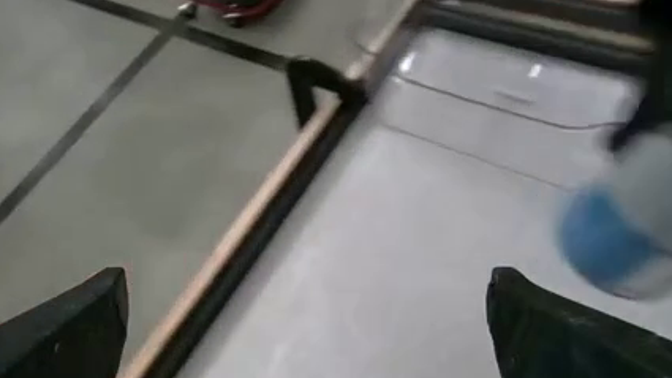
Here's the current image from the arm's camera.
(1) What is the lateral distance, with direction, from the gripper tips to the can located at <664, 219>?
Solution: About 0.147 m to the right.
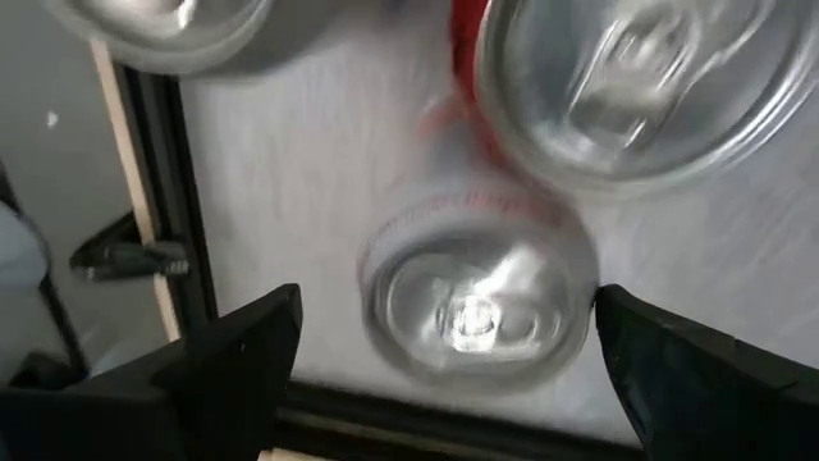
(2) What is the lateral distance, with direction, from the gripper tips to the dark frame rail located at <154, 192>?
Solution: About 0.158 m to the left.
